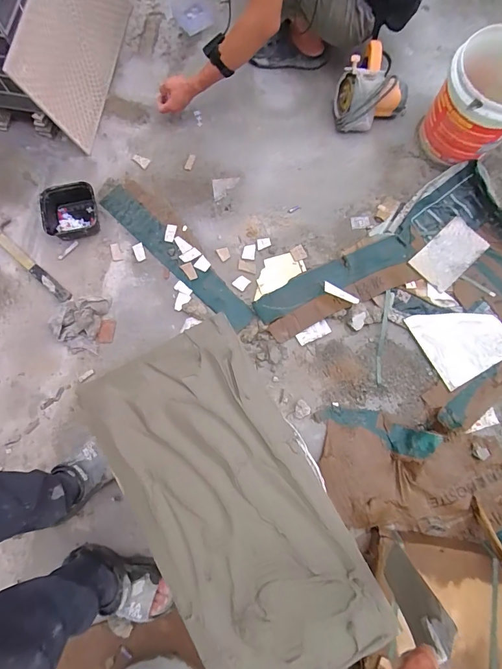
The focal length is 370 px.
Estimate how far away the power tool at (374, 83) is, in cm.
118.5
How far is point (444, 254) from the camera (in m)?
1.130
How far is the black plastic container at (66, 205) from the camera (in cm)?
111.8
